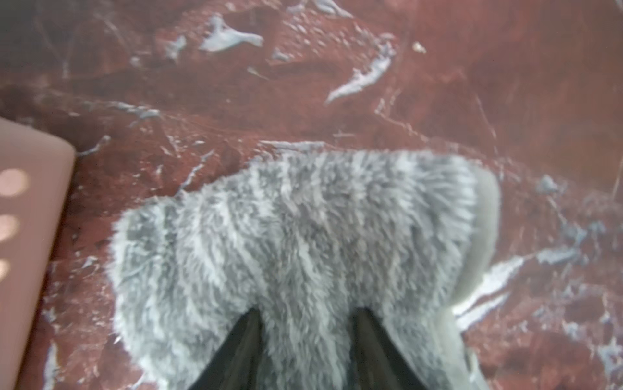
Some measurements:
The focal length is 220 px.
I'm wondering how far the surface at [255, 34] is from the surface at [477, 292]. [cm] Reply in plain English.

The surface at [477, 292] and the surface at [255, 34] are 15.1 cm apart.

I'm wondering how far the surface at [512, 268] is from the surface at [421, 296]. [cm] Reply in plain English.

The surface at [421, 296] and the surface at [512, 268] are 5.5 cm apart.

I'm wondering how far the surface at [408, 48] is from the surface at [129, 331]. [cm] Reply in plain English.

The surface at [129, 331] and the surface at [408, 48] are 16.4 cm apart.

